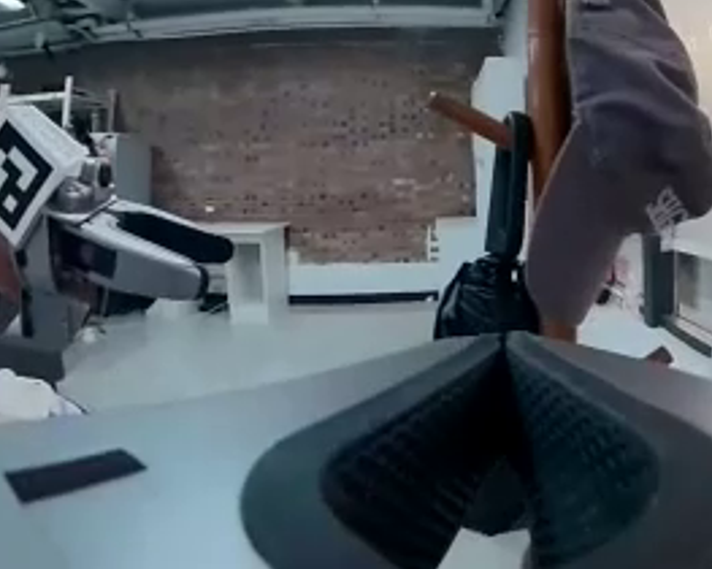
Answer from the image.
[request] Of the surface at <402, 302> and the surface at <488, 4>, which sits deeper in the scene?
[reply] the surface at <402, 302>
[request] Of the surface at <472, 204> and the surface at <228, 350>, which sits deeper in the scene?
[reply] the surface at <472, 204>
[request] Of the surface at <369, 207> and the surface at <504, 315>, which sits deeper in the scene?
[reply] the surface at <369, 207>
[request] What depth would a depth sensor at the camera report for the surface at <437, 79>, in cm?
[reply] around 329 cm
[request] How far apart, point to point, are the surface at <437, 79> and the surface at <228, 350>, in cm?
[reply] around 271 cm
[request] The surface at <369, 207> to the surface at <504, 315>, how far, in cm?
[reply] around 347 cm
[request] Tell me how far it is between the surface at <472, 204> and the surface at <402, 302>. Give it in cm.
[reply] around 108 cm
